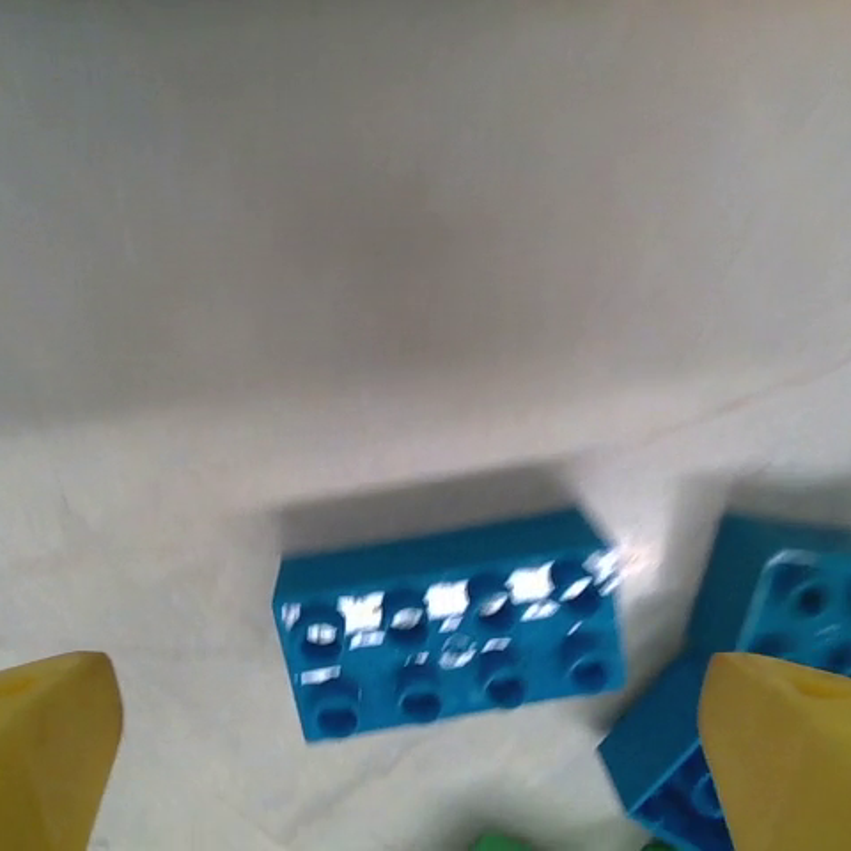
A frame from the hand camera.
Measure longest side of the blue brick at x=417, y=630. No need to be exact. Best guess, 6 centimetres.
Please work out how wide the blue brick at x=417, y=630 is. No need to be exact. Close to 3 centimetres.
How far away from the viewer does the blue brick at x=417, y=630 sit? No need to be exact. Approximately 13 centimetres.
